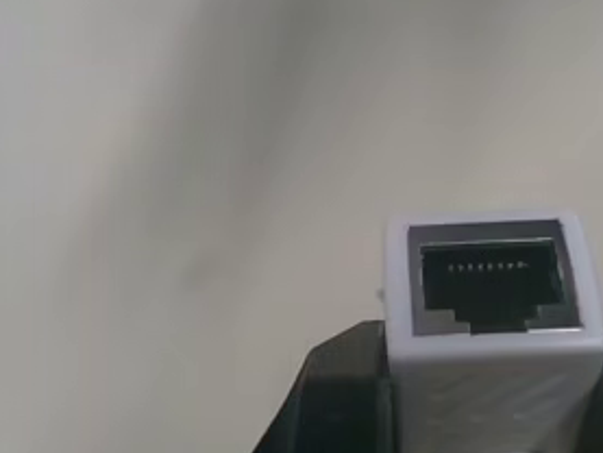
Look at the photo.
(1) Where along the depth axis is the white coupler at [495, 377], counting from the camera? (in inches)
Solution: Depth: 3.1 inches.
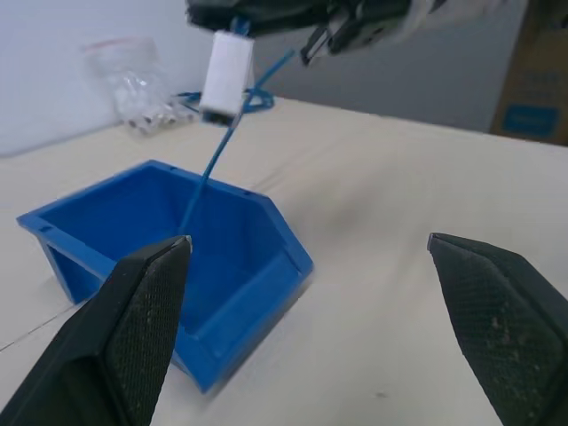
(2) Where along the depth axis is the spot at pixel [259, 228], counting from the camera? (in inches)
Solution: Depth: 10.3 inches.
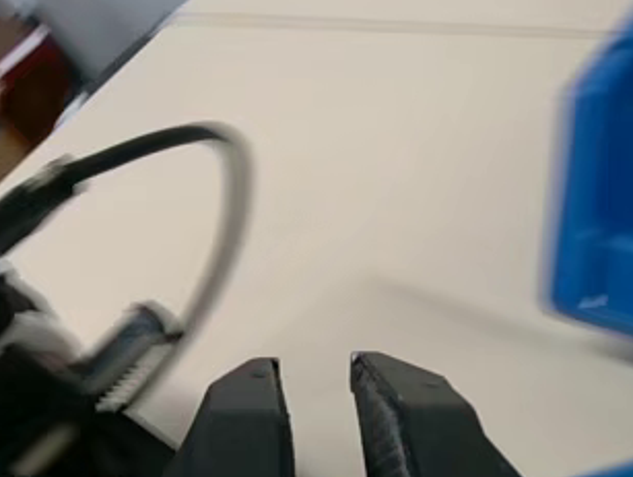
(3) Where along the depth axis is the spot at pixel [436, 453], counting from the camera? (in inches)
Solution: Depth: 2.9 inches.
